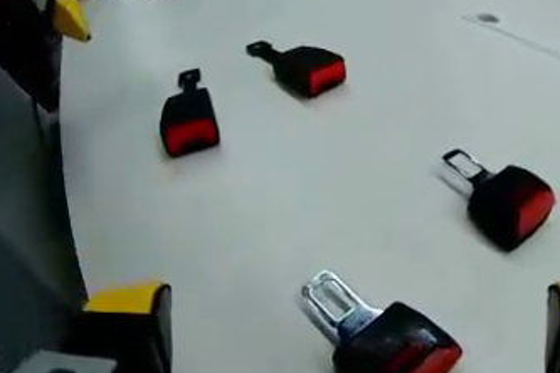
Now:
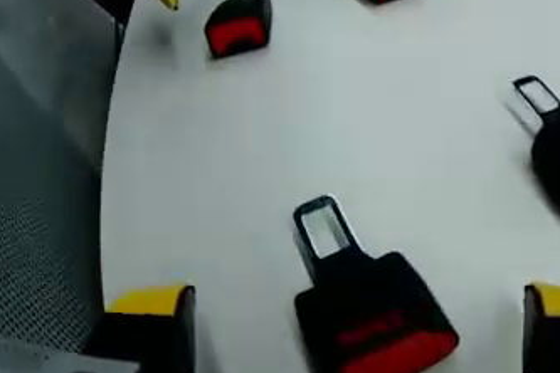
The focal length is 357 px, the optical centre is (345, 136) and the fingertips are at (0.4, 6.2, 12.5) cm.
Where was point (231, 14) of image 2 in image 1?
[180, 115]
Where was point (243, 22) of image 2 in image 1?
[195, 124]
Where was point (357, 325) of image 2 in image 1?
[394, 356]
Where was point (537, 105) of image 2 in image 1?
[464, 172]
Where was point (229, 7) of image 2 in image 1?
[175, 106]
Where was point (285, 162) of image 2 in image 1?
[267, 248]
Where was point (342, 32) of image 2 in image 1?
[283, 127]
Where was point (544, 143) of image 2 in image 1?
[476, 200]
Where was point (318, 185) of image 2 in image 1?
[311, 265]
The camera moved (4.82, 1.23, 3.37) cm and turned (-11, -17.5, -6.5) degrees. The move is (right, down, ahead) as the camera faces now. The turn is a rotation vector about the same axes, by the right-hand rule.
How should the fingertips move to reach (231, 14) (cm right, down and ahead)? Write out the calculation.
Same point in image 1: (180, 115)
Lens distortion: noticeable, but triangulation still works here
Corrected for the turn = (180, 115) rotated by (11, 17.5, 6.5) degrees = (303, 37)
Shift in x = 303 − 231 = 72 px
Pixels from centre = 303 − 345 = -42 px
Depth = (focal length × move right − pixels from centre × move ahead) / shift = (357 × 4.82 − (-42) × 3.37) / 72 = (1720.74 − (-141.54)) / 72 = 1862.28 / 72 = 25.9 cm
Right of the camera ≈ -9.0 cm
Down from the camera ≈ -9.6 cm
From the fingertips = (right, down, depth) − fingertips = (-9.0, -9.6, 25.9) − (0.4, 6.2, 12.5) = (-9.4, -15.8, 13.4) cm
Between the fingers? no
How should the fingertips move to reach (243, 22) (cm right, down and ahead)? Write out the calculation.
Same point in image 1: (195, 124)
Lens distortion: small
Corrected for the turn = (195, 124) rotated by (11, 17.5, 6.5) degrees = (316, 47)
Shift in x = 316 − 243 = 73 px
Pixels from centre = 316 − 345 = -29 px
Depth = (focal length × move right − pixels from centre × move ahead) / shift = (357 × 4.82 − (-29) × 3.37) / 73 = (1720.74 − (-97.73)) / 73 = 1818.47 / 73 = 24.9 cm
Right of the camera ≈ -7.7 cm
Down from the camera ≈ -8.5 cm
From the fingertips = (right, down, depth) − fingertips = (-7.7, -8.5, 24.9) − (0.4, 6.2, 12.5) = (-8.1, -14.7, 12.4) cm
Between the fingers? no
